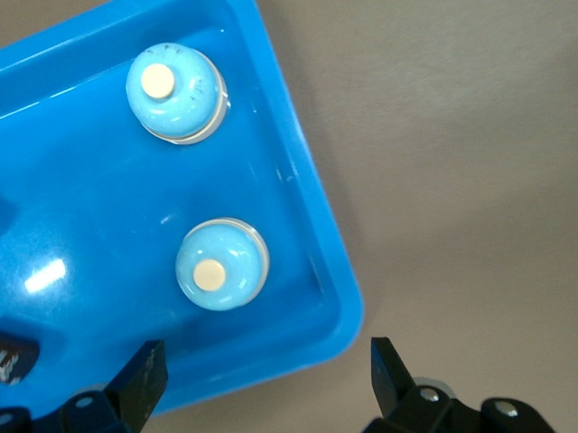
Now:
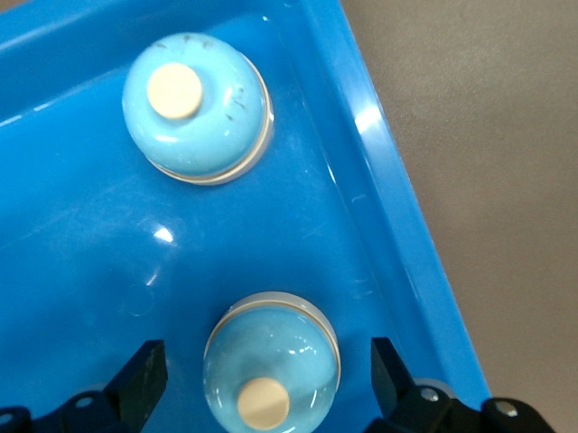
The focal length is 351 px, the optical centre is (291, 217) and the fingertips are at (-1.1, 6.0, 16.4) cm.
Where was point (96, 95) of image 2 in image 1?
[107, 81]
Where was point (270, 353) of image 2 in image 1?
[217, 248]
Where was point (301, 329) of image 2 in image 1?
[240, 239]
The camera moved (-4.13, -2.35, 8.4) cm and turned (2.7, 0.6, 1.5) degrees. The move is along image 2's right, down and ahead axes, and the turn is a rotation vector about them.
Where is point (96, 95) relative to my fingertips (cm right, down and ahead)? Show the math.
Same point in image 1: (107, 81)
Lens distortion: small
With the camera's turn undone = (107, 81) rotated by (-2.7, -0.6, -1.5) degrees = (102, 104)
Disparity in y = 104 - 95 = 9 px, too small to triangulate
Depth ≈ 17.1 cm
Right of the camera ≈ -9.6 cm
Down from the camera ≈ -6.1 cm
Offset = (right, down, depth) - fingertips = (-9.6, -6.1, 17.1) - (-1.1, 6.0, 16.4) = (-8.5, -12.1, 0.7) cm
Would the fingertips close on that exact spot? no
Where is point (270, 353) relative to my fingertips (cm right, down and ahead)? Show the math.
Same point in image 1: (217, 248)
Lens distortion: small
With the camera's turn undone = (217, 248) rotated by (-2.7, -0.6, -1.5) degrees = (214, 267)
Disparity in y = 267 - 353 = -86 px
Pixels from centre = 267 - 217 = 50 px
Depth = (focal length × move down - pixels from centre × move ahead) / disparity = (351 × (-2.35) - 50 × 8.4) / (-86) = (-824.85 - 420) / (-86) = -1244.85 / (-86) = 14.5 cm
Right of the camera = (x - centre x) × depth / focal length = (270 - 291) × 14.5 / 351 = -0.9 cm
Down from the camera = (y - centre y) × depth / focal length = (353 - 217) × 14.5 / 351 = 5.6 cm
Offset = (right, down, depth) - fingertips = (-0.9, 5.6, 14.5) - (-1.1, 6.0, 16.4) = (0.2, -0.4, -1.9) cm
Would the fingertips close on that exact spot? yes
